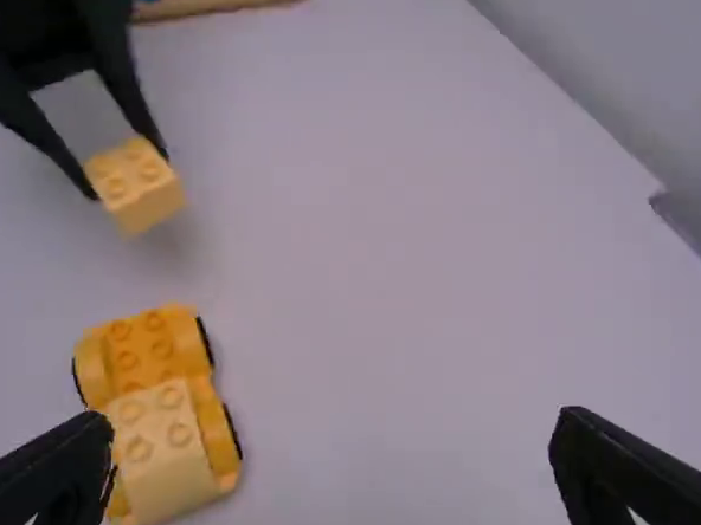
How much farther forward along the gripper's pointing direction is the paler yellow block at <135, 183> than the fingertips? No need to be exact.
About 129 millimeters along the axis.
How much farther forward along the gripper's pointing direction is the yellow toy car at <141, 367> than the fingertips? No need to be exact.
About 105 millimeters along the axis.
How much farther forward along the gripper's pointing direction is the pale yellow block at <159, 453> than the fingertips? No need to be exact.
About 63 millimeters along the axis.
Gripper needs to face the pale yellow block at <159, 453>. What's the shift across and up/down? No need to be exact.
69 millimeters left and 75 millimeters down to line up with the pale yellow block at <159, 453>.
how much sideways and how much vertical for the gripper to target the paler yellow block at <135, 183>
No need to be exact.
Needs 87 millimeters left and 17 millimeters up to point at the paler yellow block at <135, 183>.
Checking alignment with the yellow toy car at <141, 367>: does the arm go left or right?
left
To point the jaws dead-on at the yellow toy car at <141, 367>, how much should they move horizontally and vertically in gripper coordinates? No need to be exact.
The alignment correction needed for the yellow toy car at <141, 367> in the end effector's frame is 90 millimeters left and 65 millimeters down.
